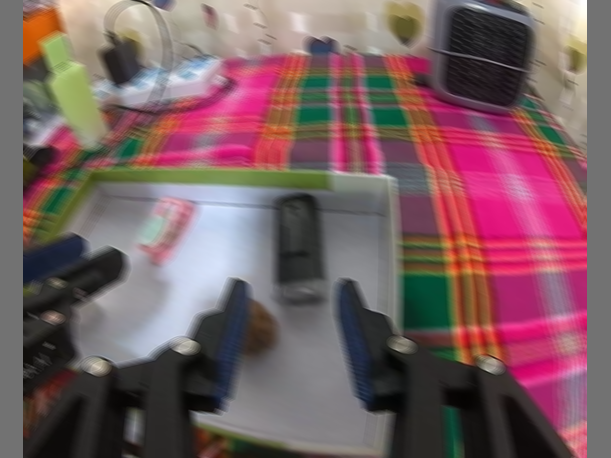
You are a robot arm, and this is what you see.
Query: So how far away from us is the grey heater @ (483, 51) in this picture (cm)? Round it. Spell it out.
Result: Twenty-two centimetres
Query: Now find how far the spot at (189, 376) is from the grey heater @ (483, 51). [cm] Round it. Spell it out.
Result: Thirty-three centimetres
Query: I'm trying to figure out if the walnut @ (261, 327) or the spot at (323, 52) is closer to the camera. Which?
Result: The walnut @ (261, 327)
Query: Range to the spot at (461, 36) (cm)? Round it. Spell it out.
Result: Twenty-two centimetres
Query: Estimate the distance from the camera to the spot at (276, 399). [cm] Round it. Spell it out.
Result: Thirteen centimetres
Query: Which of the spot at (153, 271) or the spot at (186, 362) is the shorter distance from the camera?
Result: The spot at (186, 362)
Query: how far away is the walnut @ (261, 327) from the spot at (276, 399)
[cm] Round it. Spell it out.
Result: Four centimetres
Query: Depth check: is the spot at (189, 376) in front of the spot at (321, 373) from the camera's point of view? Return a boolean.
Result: True
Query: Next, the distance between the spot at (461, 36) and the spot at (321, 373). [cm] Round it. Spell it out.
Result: Thirty centimetres
